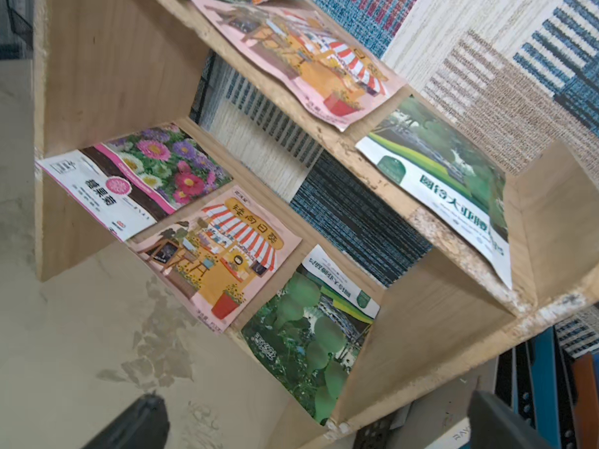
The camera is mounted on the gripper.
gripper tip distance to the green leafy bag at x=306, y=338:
26.9 cm.
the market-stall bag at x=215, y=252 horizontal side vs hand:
Left.
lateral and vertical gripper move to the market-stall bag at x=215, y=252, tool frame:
11.3 cm to the left; 9.7 cm down.
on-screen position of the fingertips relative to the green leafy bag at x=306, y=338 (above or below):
Below.
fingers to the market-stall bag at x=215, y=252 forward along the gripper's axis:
24.7 cm.
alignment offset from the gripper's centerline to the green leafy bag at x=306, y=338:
1.4 cm to the left; 17.2 cm down.
